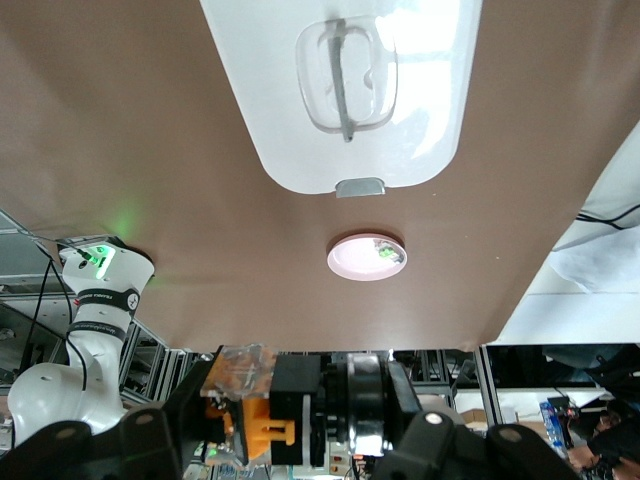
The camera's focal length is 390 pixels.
Q: Could you estimate how far the spot at <290, 97> is from the camera? Answer in cm. Round it.
A: roughly 40 cm
Q: What's the distance from my viewpoint to the spot at <472, 145>? Answer in cm. Round it.
A: roughly 63 cm
Q: How far is the spot at <282, 27> from where the picture was taken? Answer in cm. Round it.
A: roughly 34 cm
Q: Is the spot at <529, 340> further back in the scene than the spot at <175, 204>? Reply YES or NO.
A: YES
Q: how far away is the spot at <85, 439> from the camera in this shot
Answer in cm. Round it.
A: roughly 10 cm
Q: Give an estimate of the distance between the spot at <472, 145> and the spot at <175, 204>. Answer in cm. Round it.
A: roughly 56 cm
